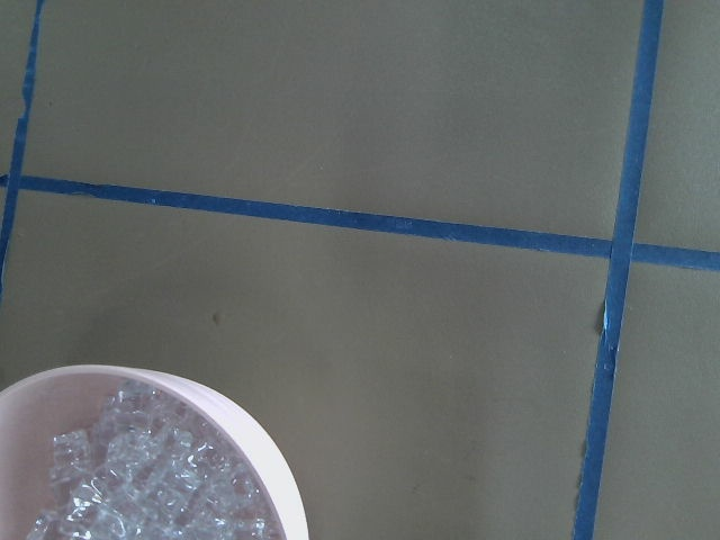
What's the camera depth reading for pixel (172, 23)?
Roughly 0.350 m
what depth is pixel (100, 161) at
Roughly 0.357 m
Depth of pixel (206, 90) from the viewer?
Roughly 0.343 m
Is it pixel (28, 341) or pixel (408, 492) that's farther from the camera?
Pixel (28, 341)
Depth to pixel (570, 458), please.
Roughly 0.288 m
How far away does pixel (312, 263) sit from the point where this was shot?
Roughly 0.323 m
